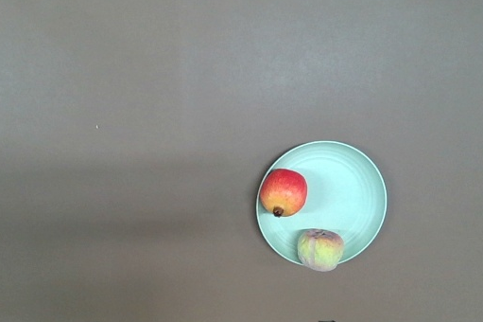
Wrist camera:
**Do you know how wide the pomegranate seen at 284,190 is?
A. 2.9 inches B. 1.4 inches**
A.

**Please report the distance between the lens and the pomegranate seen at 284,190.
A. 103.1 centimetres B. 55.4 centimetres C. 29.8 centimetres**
B.

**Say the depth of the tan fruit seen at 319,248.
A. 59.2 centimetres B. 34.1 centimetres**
A.

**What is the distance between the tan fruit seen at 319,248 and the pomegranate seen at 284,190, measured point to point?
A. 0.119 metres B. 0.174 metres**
A.

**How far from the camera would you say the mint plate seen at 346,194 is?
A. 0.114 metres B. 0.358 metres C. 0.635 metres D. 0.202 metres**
C.

